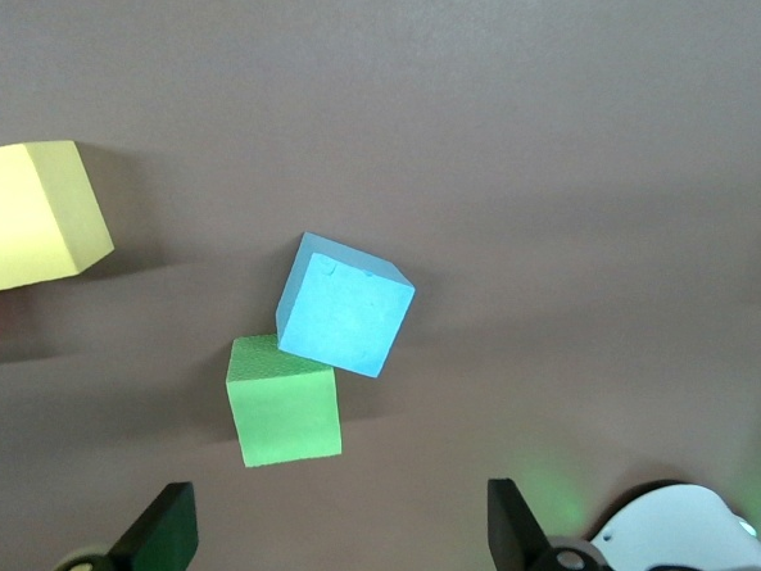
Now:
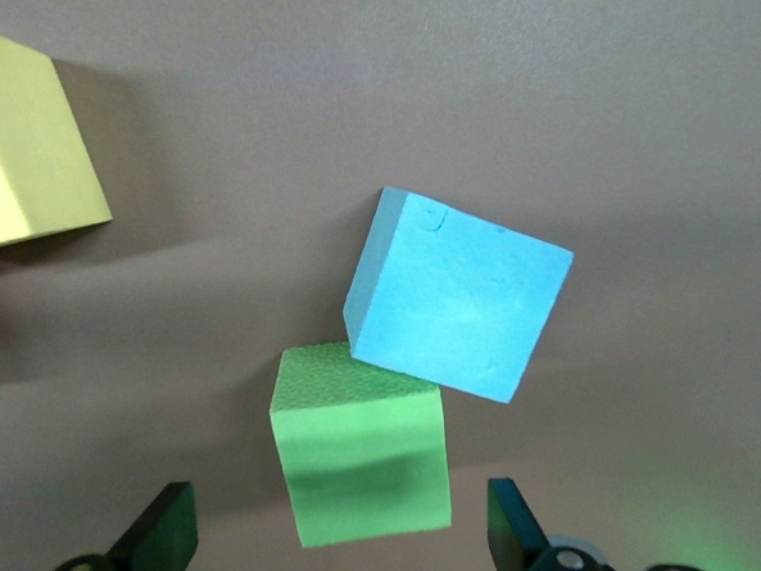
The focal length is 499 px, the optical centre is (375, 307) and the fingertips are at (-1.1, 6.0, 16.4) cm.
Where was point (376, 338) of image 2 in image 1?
[294, 337]
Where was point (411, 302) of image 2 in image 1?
[315, 316]
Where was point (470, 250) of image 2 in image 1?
[351, 286]
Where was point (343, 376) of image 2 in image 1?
[273, 359]
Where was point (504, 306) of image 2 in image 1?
[373, 319]
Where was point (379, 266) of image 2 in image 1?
[295, 293]
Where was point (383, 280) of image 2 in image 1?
[297, 303]
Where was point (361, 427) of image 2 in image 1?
[284, 392]
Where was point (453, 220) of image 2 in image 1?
[340, 268]
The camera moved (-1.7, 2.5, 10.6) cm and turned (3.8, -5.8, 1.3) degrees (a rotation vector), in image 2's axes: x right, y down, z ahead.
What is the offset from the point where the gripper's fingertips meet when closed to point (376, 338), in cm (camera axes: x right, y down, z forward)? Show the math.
Same point in image 1: (294, 337)
Lens distortion: small
Corrected for the turn = (294, 337) rotated by (-3.8, 5.8, -1.3) degrees = (346, 371)
Shift in y = 371 - 338 = 33 px
Pixels from centre = 371 - 307 = 64 px
Depth = (focal length * move down - pixels from centre * move ahead) / shift = (499 * 2.5 - 64 * 10.6) / 33 = (1247.5 - 678.4) / 33 = 569.1 / 33 = 17.2 cm
Right of the camera = (x - centre x) * depth / focal length = (376 - 375) * 17.2 / 499 = 0.0 cm
Down from the camera = (y - centre y) * depth / focal length = (338 - 307) * 17.2 / 499 = 1.1 cm
Offset = (right, down, depth) - fingertips = (0.0, 1.1, 17.2) - (-1.1, 6.0, 16.4) = (1.1, -4.9, 0.8) cm
If I closed now, would that point be between the fingertips? no
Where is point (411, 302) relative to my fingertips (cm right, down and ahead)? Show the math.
Same point in image 1: (315, 316)
Lens distortion: small
Corrected for the turn = (315, 316) rotated by (-3.8, 5.8, -1.3) degrees = (366, 350)
Shift in y = 350 - 302 = 48 px
Pixels from centre = 350 - 307 = 43 px
Depth = (focal length * move down - pixels from centre * move ahead) / shift = (499 * 2.5 - 43 * 10.6) / 48 = (1247.5 - 455.8) / 48 = 791.7 / 48 = 16.5 cm
Right of the camera = (x - centre x) * depth / focal length = (411 - 375) * 16.5 / 499 = 1.2 cm
Down from the camera = (y - centre y) * depth / focal length = (302 - 307) * 16.5 / 499 = -0.2 cm
Offset = (right, down, depth) - fingertips = (1.2, -0.2, 16.5) - (-1.1, 6.0, 16.4) = (2.3, -6.2, 0.1) cm
If I closed now, would that point be between the fingertips? no
